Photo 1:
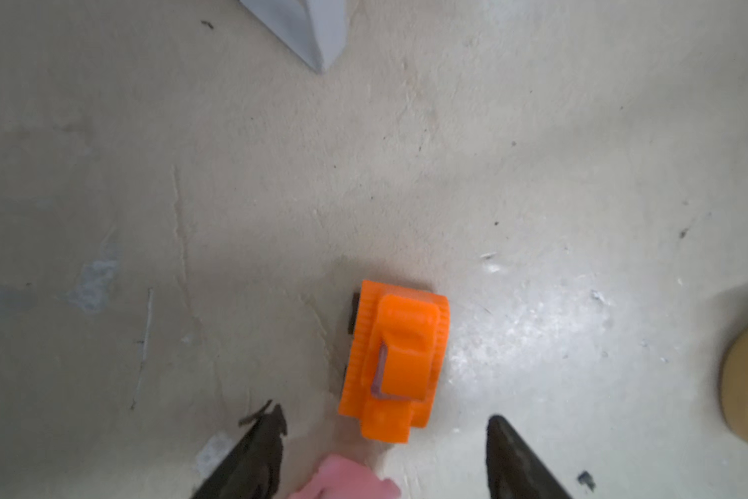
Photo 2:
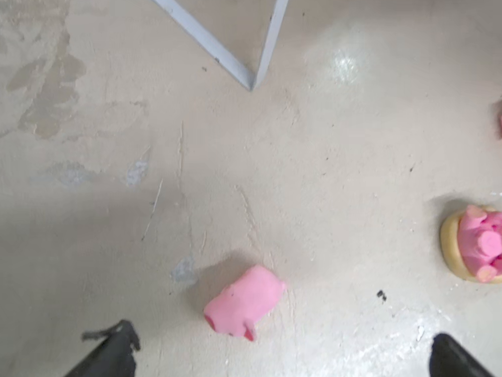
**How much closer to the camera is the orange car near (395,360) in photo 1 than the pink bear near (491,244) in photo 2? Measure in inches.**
5.5 inches

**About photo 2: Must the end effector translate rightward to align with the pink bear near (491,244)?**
yes

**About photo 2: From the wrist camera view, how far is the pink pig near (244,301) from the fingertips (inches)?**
4.0 inches

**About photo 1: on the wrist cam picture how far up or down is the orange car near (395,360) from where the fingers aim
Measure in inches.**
0.9 inches up

